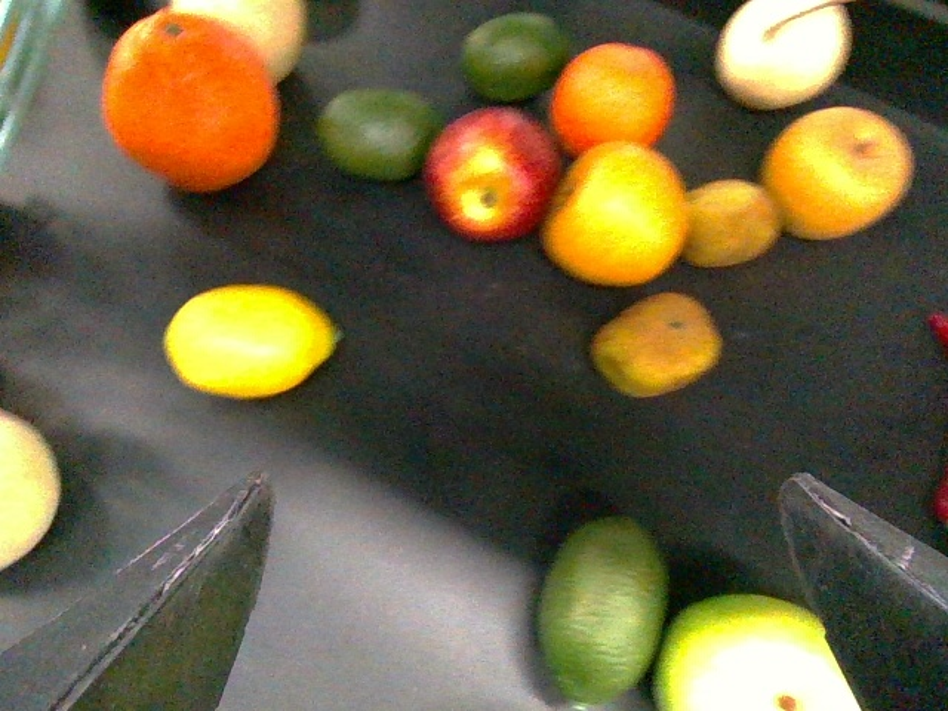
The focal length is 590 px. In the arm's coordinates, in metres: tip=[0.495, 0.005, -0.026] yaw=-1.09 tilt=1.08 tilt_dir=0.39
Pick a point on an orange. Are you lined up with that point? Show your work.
Orange: at (188, 92)
Spot straight below the gripper: (410, 638)
Offset right in the picture ≈ -0.146 m
Offset up in the picture ≈ 0.259 m
Picture right, in the arm's axes = (cos(yaw), sin(yaw)) = (cos(-1.09), sin(-1.09)) = (0.462, -0.887)
Picture up, in the arm's axes = (-sin(yaw), cos(yaw)) = (0.887, 0.462)
Move = offset right × picture right + offset up × picture up = -0.146 × (0.462, -0.887) + 0.259 × (0.887, 0.462) = (0.162, 0.249) m
Goal = tip + move = (0.495, 0.005) + (0.162, 0.249) = (0.657, 0.254) m
Length of the move = √(0.162² + 0.249²) = 0.297 m
Lined up (within 0.02 m)? 0.297 ≥ 0.02, so no
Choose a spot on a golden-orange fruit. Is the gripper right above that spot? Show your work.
Golden-orange fruit: at (837, 169)
Spot straight below the gripper: (410, 638)
Offset right in the picture ≈ 0.228 m
Offset up in the picture ≈ 0.250 m
Picture right, in the arm's axes = (cos(yaw), sin(yaw)) = (cos(-1.09), sin(-1.09)) = (0.462, -0.887)
Picture up, in the arm's axes = (-sin(yaw), cos(yaw)) = (0.887, 0.462)
Move = offset right × picture right + offset up × picture up = 0.228 × (0.462, -0.887) + 0.250 × (0.887, 0.462) = (0.327, -0.087) m
Goal = tip + move = (0.495, 0.005) + (0.327, -0.087) = (0.822, -0.082) m
Length of the move = √(0.327² + (-0.087)²) = 0.338 m
Lined up (within 0.02 m)? 0.338 ≥ 0.02, so no
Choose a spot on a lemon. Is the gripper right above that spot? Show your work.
Lemon: at (245, 341)
Spot straight below the gripper: (410, 638)
Offset right in the picture ≈ -0.095 m
Offset up in the picture ≈ 0.129 m
Picture right, in the arm's axes = (cos(yaw), sin(yaw)) = (cos(-1.09), sin(-1.09)) = (0.462, -0.887)
Picture up, in the arm's axes = (-sin(yaw), cos(yaw)) = (0.887, 0.462)
Move = offset right × picture right + offset up × picture up = -0.095 × (0.462, -0.887) + 0.129 × (0.887, 0.462) = (0.071, 0.144) m
Goal = tip + move = (0.495, 0.005) + (0.071, 0.144) = (0.566, 0.149) m
Length of the move = √(0.071² + 0.144²) = 0.161 m
Lined up (within 0.02 m)? 0.161 ≥ 0.02, so no
